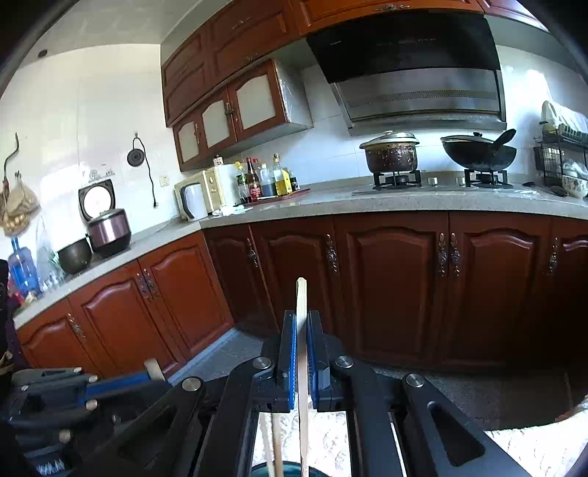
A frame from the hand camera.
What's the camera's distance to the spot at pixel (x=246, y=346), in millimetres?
about 1323 mm
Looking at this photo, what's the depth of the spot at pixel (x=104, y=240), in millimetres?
about 803 mm
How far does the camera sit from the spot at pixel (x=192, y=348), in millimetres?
about 1168 mm
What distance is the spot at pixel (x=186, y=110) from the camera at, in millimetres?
about 1221 mm
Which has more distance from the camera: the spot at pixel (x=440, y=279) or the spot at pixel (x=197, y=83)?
the spot at pixel (x=197, y=83)
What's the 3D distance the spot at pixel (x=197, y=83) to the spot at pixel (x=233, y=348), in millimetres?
about 1806 mm
